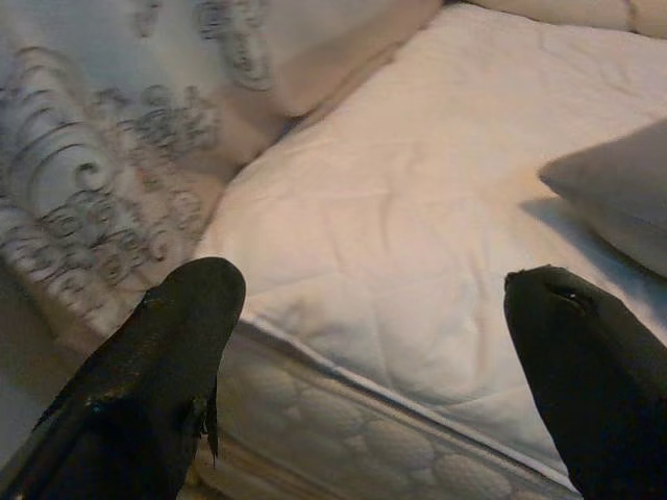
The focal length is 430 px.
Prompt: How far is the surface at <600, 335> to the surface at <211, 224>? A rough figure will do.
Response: About 39 cm.

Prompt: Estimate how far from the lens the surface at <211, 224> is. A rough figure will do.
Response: Maybe 42 cm.

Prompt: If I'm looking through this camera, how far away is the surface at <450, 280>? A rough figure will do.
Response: Approximately 39 cm.

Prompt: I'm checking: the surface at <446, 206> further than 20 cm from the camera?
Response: yes

